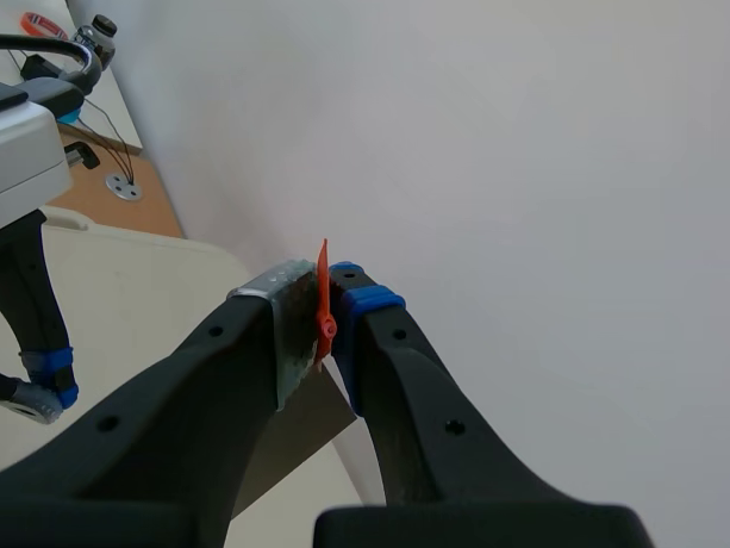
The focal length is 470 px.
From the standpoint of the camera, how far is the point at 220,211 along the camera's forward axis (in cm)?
92.8

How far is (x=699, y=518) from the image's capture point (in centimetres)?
48.5

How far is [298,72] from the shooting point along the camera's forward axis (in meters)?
0.818

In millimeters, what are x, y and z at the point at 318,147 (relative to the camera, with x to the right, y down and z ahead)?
(-79, -215, 788)

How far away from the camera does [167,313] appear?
52.3cm

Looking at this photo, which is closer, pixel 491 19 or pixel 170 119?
pixel 491 19

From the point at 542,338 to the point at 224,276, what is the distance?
1.385 ft

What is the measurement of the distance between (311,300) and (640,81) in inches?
22.15

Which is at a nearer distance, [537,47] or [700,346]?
[700,346]

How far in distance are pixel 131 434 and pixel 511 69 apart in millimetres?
653

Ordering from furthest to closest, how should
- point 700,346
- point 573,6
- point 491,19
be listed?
1. point 491,19
2. point 573,6
3. point 700,346

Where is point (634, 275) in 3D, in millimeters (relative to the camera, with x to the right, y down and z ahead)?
(306, 2, 524)

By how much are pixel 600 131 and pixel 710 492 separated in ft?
1.346

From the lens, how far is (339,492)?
1.763 feet

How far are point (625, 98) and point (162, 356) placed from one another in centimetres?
58.8

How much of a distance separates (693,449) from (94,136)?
114.0 cm

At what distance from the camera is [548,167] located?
0.577 meters

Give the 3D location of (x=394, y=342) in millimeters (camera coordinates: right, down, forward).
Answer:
(6, 13, 90)

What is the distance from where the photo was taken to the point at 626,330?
0.527 metres

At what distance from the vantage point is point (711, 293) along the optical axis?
1.588 feet

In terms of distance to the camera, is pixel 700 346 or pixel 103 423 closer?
pixel 103 423

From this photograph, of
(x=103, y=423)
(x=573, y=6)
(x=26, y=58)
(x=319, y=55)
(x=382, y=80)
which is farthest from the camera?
(x=26, y=58)

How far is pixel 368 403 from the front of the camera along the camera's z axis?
0.324ft
